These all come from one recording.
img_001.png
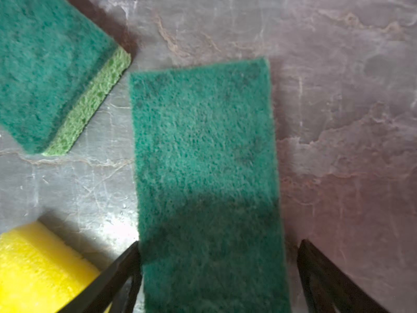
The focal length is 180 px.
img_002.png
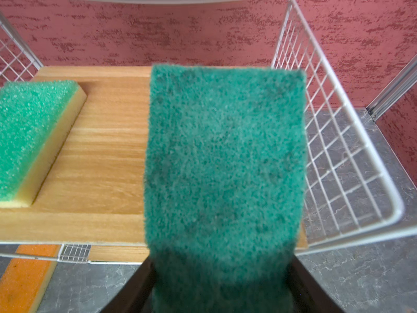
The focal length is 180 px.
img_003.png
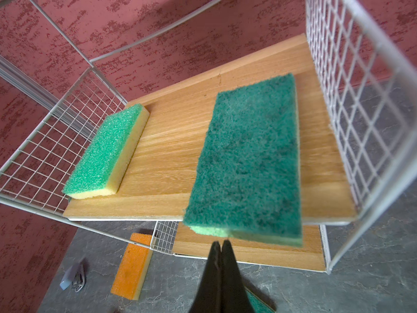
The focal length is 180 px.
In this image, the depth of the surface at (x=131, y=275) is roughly 404 millimetres.
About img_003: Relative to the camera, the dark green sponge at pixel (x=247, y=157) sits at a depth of 112 millimetres.
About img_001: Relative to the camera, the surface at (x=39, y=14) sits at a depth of 91 millimetres.
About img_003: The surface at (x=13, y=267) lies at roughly 518 millimetres from the camera.
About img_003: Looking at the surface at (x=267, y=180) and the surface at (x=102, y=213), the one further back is the surface at (x=102, y=213).
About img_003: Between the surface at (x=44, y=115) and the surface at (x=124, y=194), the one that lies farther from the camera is the surface at (x=44, y=115).
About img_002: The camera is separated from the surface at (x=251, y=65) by 424 millimetres.
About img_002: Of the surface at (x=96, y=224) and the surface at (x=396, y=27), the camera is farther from the surface at (x=396, y=27).
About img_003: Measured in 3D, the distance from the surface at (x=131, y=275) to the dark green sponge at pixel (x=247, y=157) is 426 millimetres.
